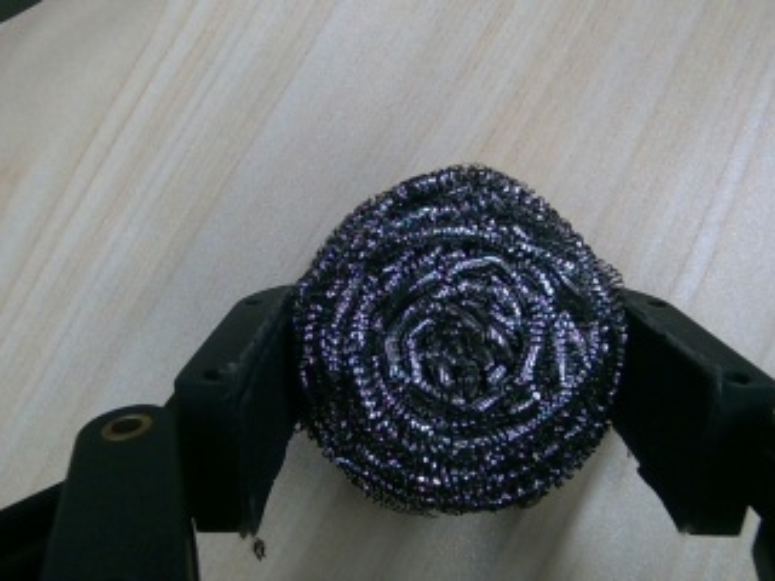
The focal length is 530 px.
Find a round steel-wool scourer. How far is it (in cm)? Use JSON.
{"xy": [461, 325], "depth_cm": 7.1}
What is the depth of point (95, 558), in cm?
4.7
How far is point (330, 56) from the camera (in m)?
0.132
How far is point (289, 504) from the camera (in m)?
0.116
